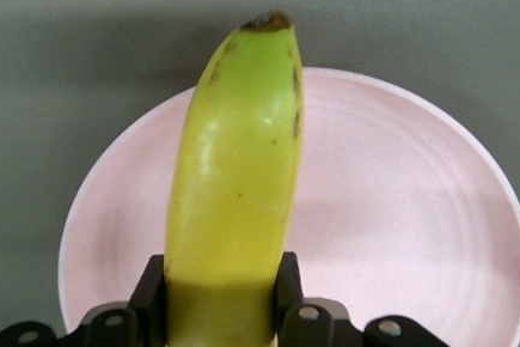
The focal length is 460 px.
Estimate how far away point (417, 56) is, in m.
0.191
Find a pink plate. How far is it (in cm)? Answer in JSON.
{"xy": [407, 202], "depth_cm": 20.0}
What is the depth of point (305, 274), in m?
0.211
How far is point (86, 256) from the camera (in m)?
0.199
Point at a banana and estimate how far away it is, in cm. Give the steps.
Location: (231, 154)
Edge pixels: (171, 196), (290, 211)
Apparent size = √((290 − 171)² + (211 − 196)²) = 120 px
Real size ≈ 3.4 cm
Depth = focal length × real size / apparent size = 460 × 3.4 / 120 = 13.0 cm
